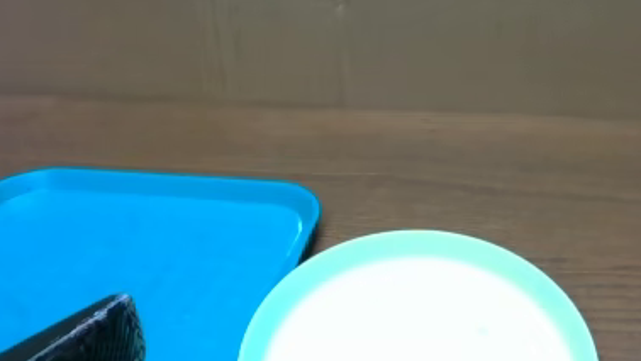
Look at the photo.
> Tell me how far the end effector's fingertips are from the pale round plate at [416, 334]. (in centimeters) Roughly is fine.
24 cm
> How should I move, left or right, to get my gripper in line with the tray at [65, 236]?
Left
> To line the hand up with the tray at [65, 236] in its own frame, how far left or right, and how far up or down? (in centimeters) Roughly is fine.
27 cm left, then 19 cm down
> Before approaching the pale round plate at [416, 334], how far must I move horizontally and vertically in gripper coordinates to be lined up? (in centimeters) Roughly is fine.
1 cm right, then 17 cm down
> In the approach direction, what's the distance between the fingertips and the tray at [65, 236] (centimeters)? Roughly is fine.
28 cm
